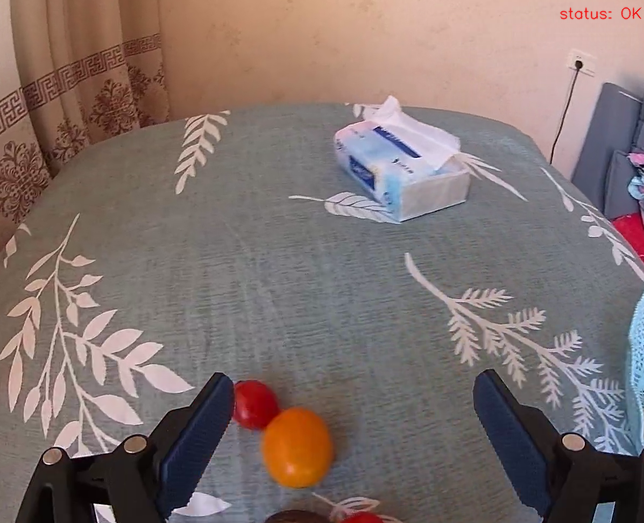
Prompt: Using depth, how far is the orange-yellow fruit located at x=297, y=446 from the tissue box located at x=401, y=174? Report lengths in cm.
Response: Around 22.8 cm.

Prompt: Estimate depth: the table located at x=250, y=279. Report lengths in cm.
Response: It's 25.2 cm away.

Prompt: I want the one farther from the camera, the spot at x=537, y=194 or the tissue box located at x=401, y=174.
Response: The spot at x=537, y=194 lies farther out.

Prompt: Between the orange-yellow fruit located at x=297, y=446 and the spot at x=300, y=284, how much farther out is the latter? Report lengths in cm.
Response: Around 10.8 cm deeper.

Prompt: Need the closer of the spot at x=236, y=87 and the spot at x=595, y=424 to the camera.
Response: Should be the spot at x=595, y=424.

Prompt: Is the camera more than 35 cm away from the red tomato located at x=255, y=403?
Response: nope

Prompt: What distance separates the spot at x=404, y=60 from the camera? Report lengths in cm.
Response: It's 90.2 cm away.

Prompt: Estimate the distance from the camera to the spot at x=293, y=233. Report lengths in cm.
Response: Maybe 28.6 cm.

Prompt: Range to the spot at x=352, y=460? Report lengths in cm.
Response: Roughly 16.0 cm.

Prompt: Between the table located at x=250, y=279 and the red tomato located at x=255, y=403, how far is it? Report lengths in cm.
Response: Just about 10.8 cm.

